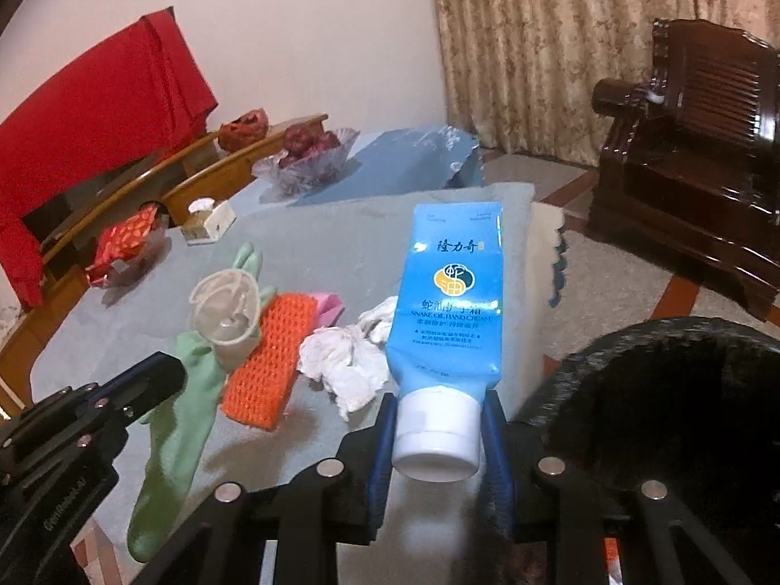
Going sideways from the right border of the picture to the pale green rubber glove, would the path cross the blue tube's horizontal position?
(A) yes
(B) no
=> A
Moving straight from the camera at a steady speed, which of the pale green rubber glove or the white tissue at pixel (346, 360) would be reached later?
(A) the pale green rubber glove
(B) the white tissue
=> B
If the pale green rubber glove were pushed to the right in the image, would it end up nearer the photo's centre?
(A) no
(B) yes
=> B
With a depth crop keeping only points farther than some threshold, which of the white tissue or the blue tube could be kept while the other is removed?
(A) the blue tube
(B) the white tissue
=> B
